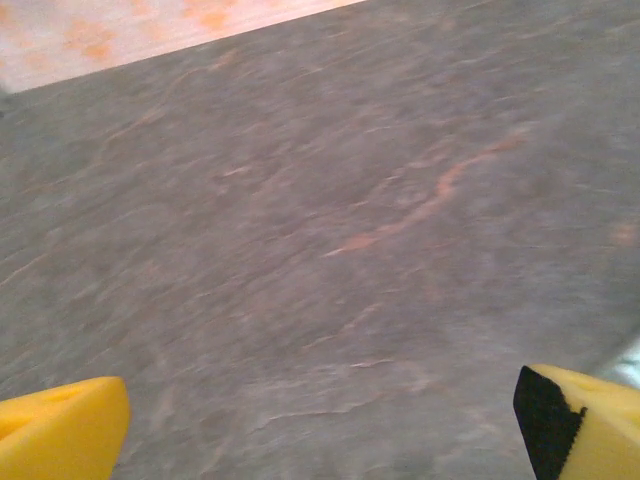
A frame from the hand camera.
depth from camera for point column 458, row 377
21.7 centimetres
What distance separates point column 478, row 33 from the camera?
36.9 centimetres
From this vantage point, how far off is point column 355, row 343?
23.9 centimetres
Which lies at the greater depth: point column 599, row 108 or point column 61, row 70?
point column 61, row 70
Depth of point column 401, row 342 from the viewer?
23.4 centimetres
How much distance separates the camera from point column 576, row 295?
22.8 centimetres
